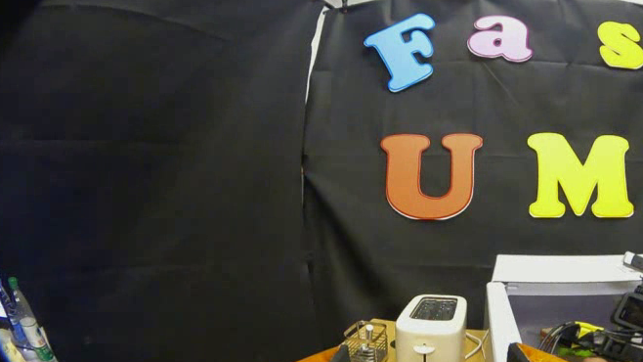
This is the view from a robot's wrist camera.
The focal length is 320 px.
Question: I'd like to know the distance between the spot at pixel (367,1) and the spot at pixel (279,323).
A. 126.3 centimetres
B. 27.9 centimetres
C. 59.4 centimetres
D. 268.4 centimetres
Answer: A.

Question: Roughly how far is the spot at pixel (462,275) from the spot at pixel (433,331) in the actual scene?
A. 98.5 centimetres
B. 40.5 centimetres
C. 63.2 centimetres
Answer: B.

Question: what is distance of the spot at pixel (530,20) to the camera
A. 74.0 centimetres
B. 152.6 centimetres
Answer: A.

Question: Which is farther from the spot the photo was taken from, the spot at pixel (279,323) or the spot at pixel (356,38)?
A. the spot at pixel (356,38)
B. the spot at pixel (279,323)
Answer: A.

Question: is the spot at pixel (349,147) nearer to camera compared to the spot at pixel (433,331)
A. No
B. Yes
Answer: A.

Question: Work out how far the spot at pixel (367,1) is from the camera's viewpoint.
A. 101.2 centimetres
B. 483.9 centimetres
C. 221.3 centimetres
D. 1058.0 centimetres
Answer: A.

